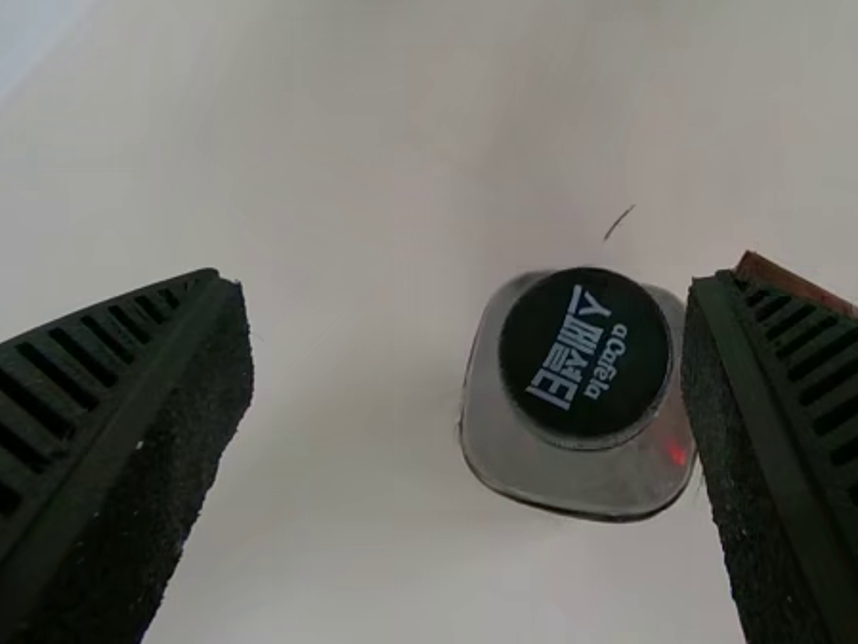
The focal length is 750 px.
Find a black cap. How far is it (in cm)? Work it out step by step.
Location: (585, 341)
Edges: (585, 268), (585, 446)
Size in the image = 446 − 268 = 178 px
True size ≈ 3.9 cm
Distance from the camera = focal length × true size ÷ size in the image = 750 × 3.9 ÷ 178 = 16.4 cm
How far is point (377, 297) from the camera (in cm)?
34.5
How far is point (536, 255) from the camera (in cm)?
34.7
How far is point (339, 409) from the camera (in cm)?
32.8
